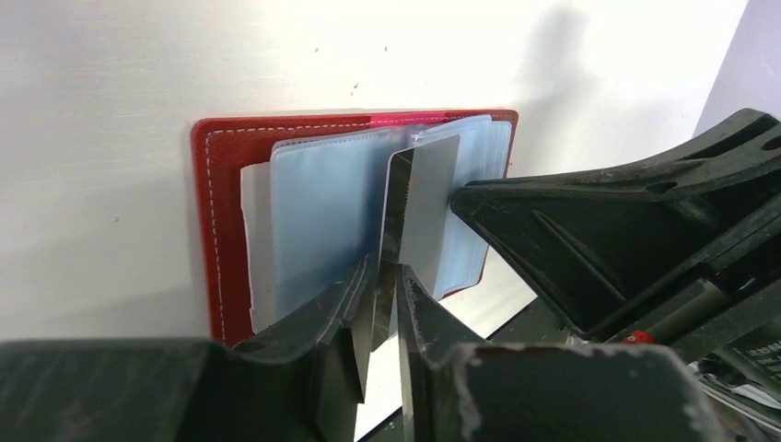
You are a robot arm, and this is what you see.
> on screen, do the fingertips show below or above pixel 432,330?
above
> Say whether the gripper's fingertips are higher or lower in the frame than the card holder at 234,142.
lower
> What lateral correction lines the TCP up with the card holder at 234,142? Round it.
4 centimeters to the left
